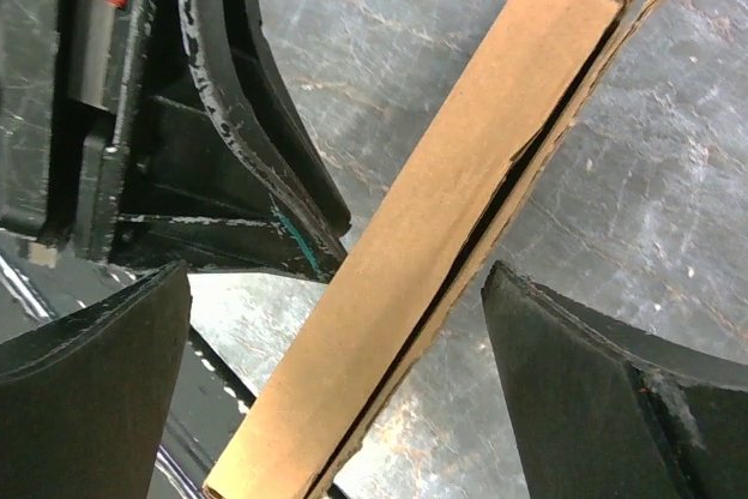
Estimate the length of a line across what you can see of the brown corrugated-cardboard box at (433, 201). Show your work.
True size ≈ 3.6 cm
Edges: (398, 176), (493, 244)
Size in pixels = √((493 - 398)² + (244 - 176)²) = 117 px
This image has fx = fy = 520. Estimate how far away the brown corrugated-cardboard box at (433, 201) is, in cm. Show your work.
Distance from the camera = focal length · true size / size in pixels = 520 · 3.6 / 117 = 16.0 cm
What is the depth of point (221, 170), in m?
0.147
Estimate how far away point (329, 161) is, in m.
0.303
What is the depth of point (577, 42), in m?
0.147
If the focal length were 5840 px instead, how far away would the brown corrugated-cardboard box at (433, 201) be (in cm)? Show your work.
Distance from the camera = focal length · true size / size in pixels = 5840 · 3.6 / 117 = 179.7 cm
